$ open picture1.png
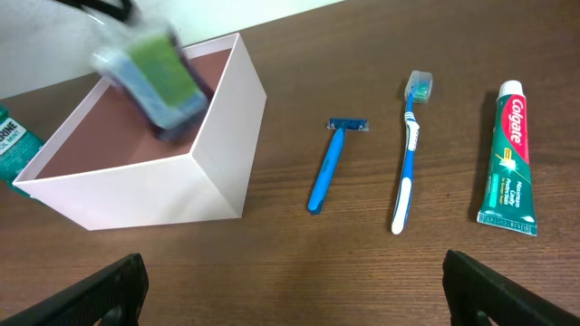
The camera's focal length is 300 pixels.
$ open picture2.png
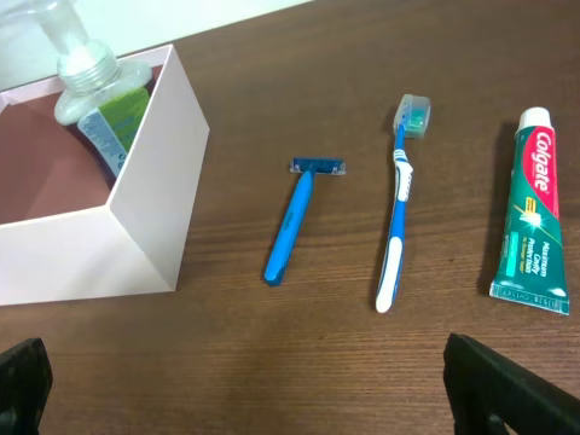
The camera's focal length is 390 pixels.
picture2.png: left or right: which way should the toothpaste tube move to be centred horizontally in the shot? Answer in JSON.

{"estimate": "left"}

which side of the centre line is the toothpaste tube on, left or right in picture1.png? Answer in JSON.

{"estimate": "right"}

